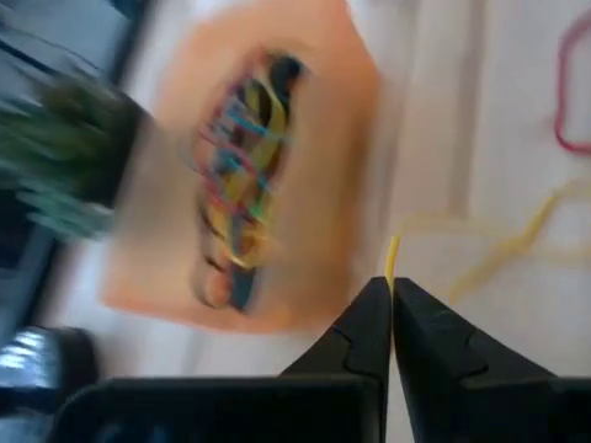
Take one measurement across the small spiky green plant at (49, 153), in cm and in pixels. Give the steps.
Real span ≈ 10.1 cm
Endpoints: (24, 201), (90, 78)
Span in the image = √((90 - 24)² + (201 - 78)²) = 140 px
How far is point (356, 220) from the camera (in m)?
0.223
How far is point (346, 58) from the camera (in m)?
0.212
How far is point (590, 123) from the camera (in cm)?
17.3
